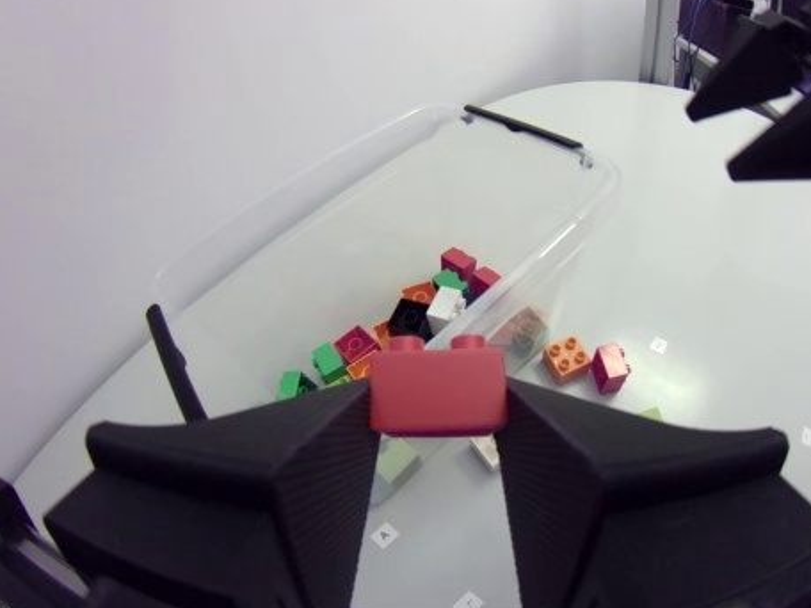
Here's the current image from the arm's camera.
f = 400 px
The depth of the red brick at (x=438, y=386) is 88 millimetres.
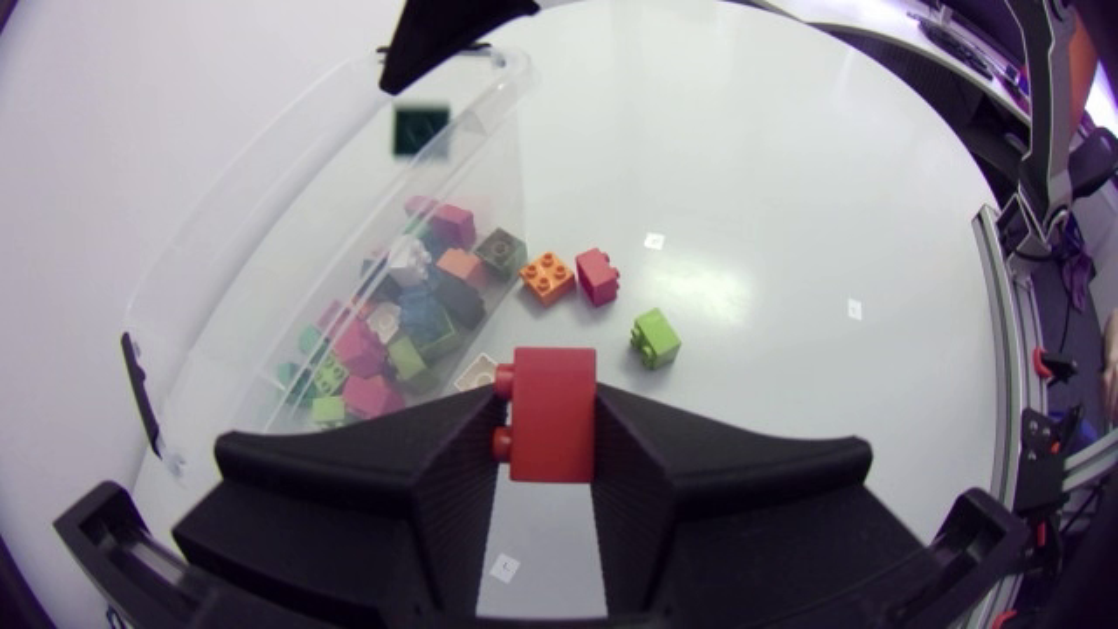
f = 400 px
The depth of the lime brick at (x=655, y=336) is 253 millimetres.
